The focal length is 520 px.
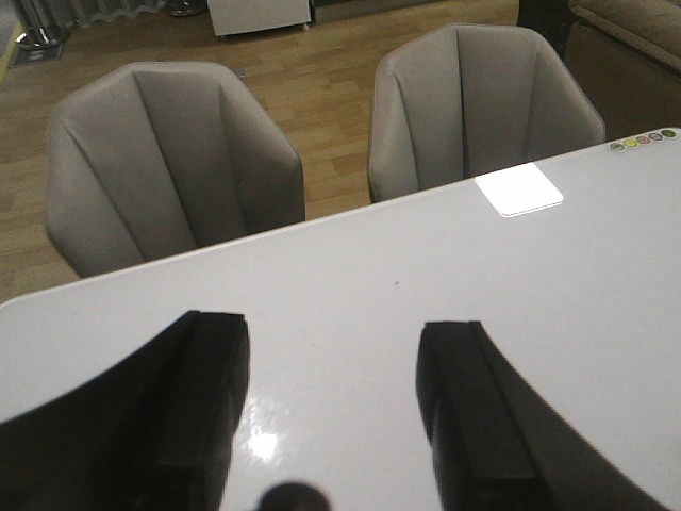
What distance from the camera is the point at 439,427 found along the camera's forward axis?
91 mm

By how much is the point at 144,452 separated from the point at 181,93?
1030 mm

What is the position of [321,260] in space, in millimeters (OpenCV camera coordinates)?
(-32, 46, 845)

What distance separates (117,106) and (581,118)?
889mm

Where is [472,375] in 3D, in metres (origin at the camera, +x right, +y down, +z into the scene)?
(0.024, 0.026, 0.094)

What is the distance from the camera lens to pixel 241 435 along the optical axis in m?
0.645

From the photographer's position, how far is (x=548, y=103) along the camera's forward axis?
1.037 m

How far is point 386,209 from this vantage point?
3.017 ft

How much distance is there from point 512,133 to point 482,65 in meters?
0.154

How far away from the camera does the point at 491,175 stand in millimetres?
963

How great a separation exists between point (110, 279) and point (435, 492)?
0.589m

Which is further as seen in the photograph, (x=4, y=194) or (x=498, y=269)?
(x=4, y=194)

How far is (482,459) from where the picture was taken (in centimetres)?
7.6

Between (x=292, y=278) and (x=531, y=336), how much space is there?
14.19 inches

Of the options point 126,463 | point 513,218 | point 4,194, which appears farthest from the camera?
point 4,194

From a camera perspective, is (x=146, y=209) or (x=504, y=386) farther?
(x=146, y=209)

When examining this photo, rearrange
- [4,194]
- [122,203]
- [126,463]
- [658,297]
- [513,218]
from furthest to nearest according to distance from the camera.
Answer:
[4,194] → [122,203] → [513,218] → [658,297] → [126,463]

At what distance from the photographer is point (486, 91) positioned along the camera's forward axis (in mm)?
1062

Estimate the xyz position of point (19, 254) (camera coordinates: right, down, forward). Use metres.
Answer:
(-1.240, 0.089, 2.029)

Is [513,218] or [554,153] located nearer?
[513,218]

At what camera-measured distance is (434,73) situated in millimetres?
1039

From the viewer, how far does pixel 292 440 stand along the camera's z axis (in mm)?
637

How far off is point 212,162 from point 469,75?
1.817 feet
